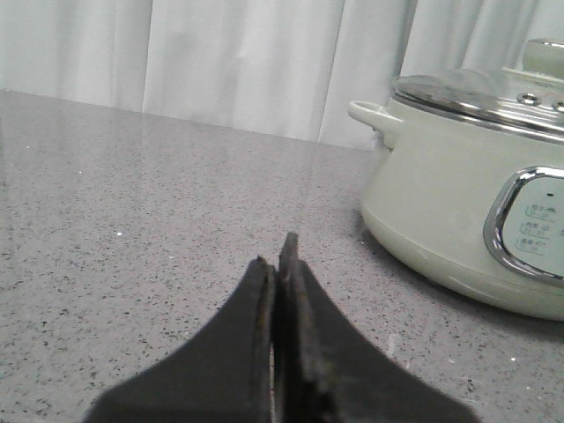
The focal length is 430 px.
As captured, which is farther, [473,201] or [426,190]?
[426,190]

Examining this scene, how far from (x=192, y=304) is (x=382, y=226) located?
16.6cm

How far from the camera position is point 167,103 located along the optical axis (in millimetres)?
761

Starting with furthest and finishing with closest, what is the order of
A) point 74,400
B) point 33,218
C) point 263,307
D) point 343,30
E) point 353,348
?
point 343,30 > point 33,218 > point 74,400 > point 263,307 > point 353,348

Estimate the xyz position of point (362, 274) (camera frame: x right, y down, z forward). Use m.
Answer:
(0.063, 0.065, 0.344)

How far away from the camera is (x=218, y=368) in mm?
66

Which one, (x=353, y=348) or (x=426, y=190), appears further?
(x=426, y=190)

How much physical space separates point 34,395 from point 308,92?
2.092 feet

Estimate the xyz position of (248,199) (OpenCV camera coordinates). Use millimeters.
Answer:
(-37, 8, 461)

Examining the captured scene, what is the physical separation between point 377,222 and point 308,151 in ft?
1.219

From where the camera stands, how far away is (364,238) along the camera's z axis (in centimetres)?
41.1

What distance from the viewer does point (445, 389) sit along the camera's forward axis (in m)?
0.237

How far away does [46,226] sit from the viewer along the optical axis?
1.103ft

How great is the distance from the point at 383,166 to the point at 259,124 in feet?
1.464

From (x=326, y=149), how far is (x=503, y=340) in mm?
492

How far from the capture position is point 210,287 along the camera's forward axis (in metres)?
0.293

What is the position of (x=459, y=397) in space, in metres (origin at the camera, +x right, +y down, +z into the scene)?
(0.095, 0.110, 0.234)

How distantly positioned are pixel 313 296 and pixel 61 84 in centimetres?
78.3

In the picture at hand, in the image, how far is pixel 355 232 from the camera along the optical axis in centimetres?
42.2

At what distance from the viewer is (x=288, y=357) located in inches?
3.61

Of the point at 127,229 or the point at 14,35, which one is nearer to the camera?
the point at 127,229

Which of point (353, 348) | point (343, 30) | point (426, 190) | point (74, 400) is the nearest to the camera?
point (353, 348)

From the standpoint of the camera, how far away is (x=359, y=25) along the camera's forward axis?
0.711 meters
